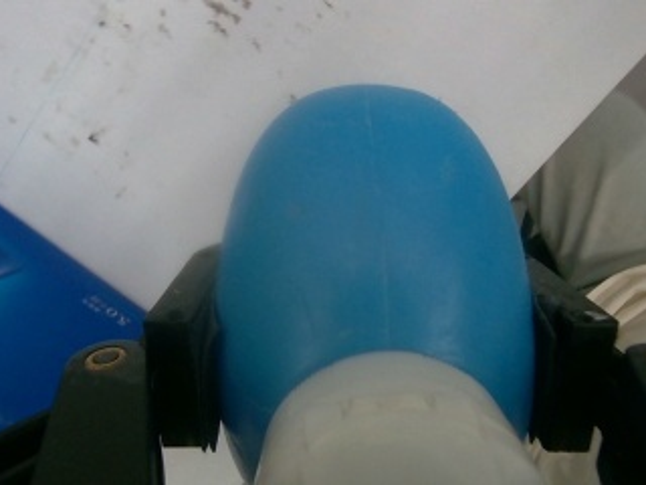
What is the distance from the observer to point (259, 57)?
0.958ft

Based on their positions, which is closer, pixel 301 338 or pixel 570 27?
pixel 301 338

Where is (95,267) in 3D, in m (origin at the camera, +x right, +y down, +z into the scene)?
(-0.173, 0.019, 0.327)

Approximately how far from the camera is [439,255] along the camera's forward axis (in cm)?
7.6

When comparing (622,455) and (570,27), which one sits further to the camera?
(570,27)

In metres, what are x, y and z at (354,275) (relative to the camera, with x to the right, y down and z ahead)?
(0.005, 0.006, 0.074)

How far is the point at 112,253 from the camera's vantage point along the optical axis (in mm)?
325

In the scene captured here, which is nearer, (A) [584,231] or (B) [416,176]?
(B) [416,176]

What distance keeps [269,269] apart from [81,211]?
29.4 cm

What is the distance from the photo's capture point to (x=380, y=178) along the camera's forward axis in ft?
0.26

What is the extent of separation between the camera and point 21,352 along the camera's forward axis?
0.23m

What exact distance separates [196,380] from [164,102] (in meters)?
0.27

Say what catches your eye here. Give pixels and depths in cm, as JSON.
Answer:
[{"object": "bright blue bottle", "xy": [372, 251], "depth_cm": 7.5}]

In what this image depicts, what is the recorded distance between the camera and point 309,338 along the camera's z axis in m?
0.07

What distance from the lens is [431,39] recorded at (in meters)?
0.29

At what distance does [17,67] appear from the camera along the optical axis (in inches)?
11.50

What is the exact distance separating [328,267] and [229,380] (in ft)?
0.09

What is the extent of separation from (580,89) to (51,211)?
1.263 ft
